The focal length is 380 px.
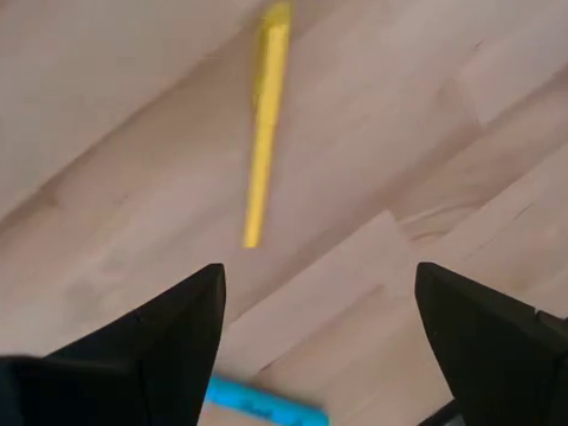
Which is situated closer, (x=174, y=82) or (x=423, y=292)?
(x=423, y=292)

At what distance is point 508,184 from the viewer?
0.276m

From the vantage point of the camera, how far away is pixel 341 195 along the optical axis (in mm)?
252

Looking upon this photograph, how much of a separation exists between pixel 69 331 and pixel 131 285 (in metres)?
0.051

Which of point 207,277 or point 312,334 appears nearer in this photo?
point 207,277

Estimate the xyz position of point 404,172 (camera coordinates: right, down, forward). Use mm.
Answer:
(80, -27, 255)

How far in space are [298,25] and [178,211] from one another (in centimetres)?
12.7

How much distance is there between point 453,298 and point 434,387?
0.299m

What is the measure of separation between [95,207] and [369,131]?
0.171 meters

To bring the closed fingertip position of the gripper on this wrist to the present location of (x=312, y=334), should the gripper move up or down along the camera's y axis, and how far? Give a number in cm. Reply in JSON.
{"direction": "down", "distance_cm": 7.1}

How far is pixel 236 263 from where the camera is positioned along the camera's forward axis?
253 mm

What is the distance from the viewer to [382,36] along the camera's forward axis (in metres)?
0.222

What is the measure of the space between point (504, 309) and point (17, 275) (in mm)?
252

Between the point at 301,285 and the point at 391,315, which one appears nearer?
the point at 301,285

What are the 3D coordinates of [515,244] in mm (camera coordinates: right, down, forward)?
(182, 25, 297)

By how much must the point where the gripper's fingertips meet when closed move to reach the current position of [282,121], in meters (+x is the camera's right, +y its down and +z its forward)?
(-0.013, -0.074, 0.118)

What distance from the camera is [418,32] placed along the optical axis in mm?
226

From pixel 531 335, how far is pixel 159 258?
21.4cm

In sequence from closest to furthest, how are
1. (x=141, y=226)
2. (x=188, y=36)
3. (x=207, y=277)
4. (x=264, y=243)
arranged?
(x=207, y=277), (x=188, y=36), (x=141, y=226), (x=264, y=243)

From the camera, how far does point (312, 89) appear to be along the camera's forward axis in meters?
0.225

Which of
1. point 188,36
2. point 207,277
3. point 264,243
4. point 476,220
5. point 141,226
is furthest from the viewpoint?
point 476,220

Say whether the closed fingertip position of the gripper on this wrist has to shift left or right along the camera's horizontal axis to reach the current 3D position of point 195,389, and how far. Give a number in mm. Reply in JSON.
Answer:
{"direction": "left", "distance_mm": 31}

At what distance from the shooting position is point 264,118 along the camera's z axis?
0.217m

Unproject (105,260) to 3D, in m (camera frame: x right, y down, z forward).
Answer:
(-0.108, 0.029, 0.234)

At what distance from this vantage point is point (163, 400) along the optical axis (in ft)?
0.216

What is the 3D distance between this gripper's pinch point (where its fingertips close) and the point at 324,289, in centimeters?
16.9

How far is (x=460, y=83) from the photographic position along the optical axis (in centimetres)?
24.2
